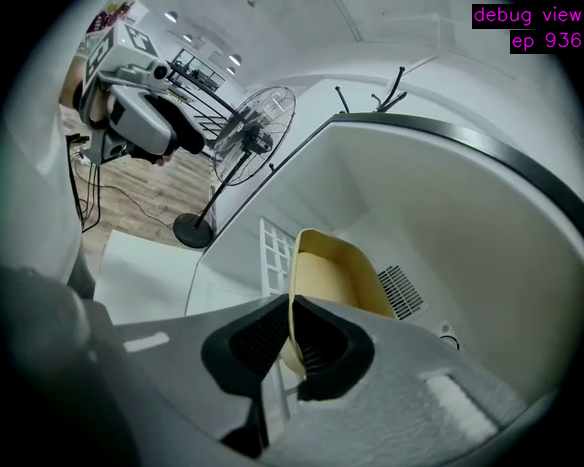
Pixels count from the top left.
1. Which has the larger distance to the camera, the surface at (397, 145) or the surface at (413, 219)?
the surface at (413, 219)
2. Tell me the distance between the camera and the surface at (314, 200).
~252 millimetres
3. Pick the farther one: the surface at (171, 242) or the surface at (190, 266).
the surface at (171, 242)
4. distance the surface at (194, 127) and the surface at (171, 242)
~1333 millimetres
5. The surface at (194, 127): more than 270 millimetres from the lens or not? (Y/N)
N
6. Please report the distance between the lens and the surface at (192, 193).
~1588 millimetres
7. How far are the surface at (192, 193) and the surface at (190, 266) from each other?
~1764 millimetres
